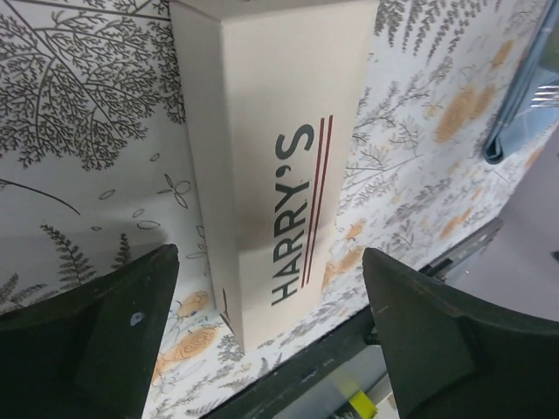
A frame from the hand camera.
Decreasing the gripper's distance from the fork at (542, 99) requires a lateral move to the right.
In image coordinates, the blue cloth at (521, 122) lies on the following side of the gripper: right.
